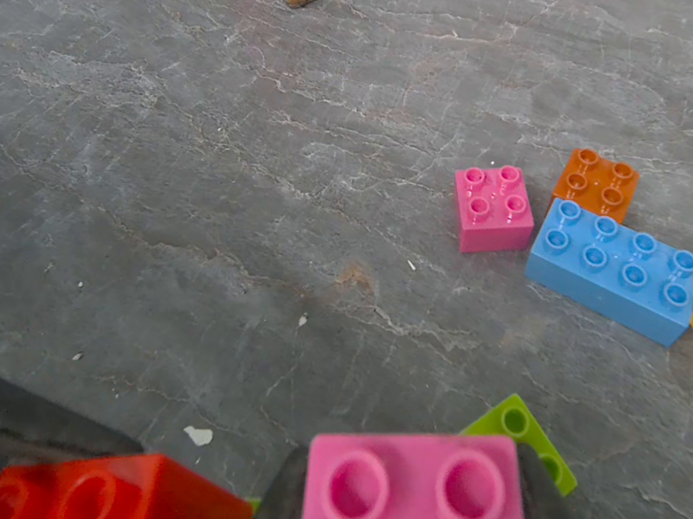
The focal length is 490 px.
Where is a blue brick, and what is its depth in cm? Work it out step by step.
Position in the image: (602, 262)
Opposite edges: (598, 312), (635, 231)
Span in pixels = √((635 - 598)² + (312 - 231)²) = 89 px
Physical span ≈ 3.5 cm
Depth = focal length · physical span / span in pixels = 490 · 3.5 / 89 = 19.3 cm
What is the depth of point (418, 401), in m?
0.191
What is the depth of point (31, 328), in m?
0.211
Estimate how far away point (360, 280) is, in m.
0.222
